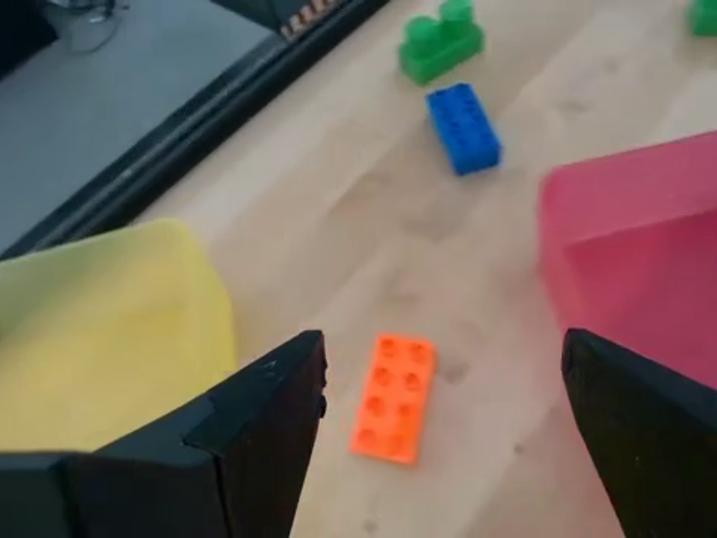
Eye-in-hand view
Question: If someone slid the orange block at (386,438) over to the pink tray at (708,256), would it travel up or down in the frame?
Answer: up

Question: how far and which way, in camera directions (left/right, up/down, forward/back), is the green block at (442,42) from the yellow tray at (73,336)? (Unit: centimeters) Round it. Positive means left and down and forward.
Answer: [-24, -21, +5]

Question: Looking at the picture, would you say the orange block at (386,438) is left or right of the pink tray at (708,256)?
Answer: left

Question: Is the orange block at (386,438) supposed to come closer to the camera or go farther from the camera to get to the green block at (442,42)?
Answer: farther

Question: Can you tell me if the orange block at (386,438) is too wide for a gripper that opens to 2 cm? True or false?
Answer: true

